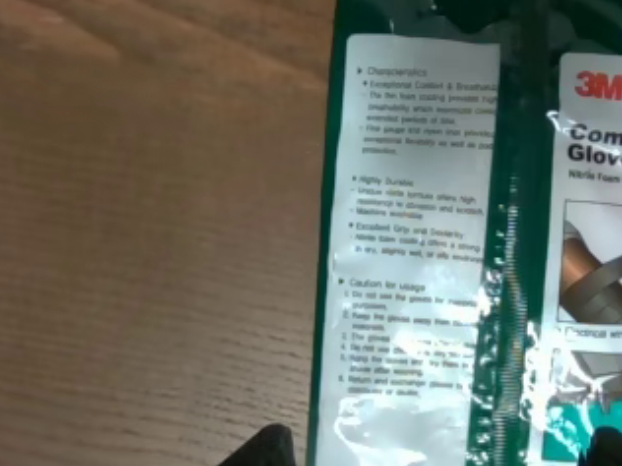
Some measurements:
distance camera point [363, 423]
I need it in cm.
21.1
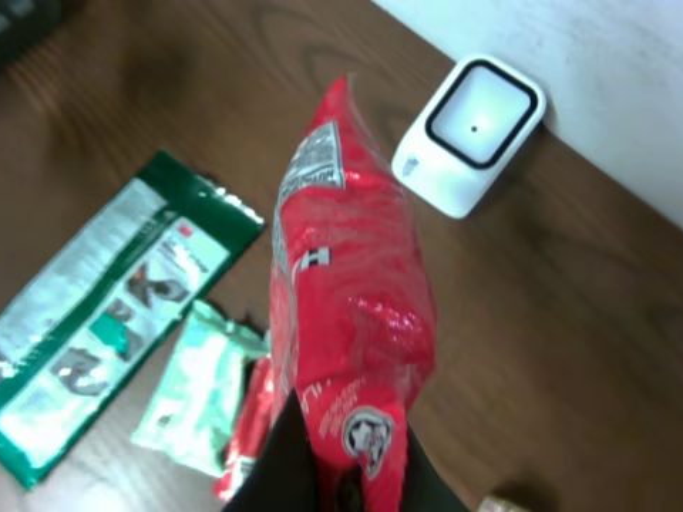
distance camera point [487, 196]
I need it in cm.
47.1
